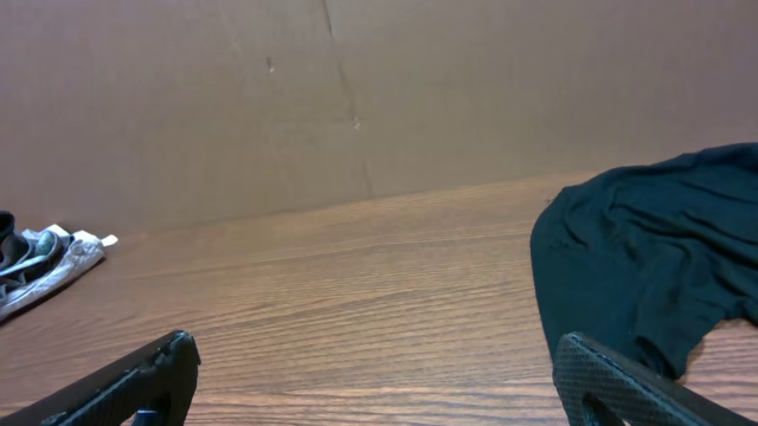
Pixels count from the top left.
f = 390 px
Question: How far ahead of your fingertips is the black cloth seen at column 646, row 232, counting only the way the gripper faces? I need it in millimeters. Tell me briefly.
Answer: 285 mm.

Question: I need to line up with the black cloth seen at column 646, row 232. How far sideways? I need it in millimeters. Tell me briefly.
Answer: That's 282 mm right.

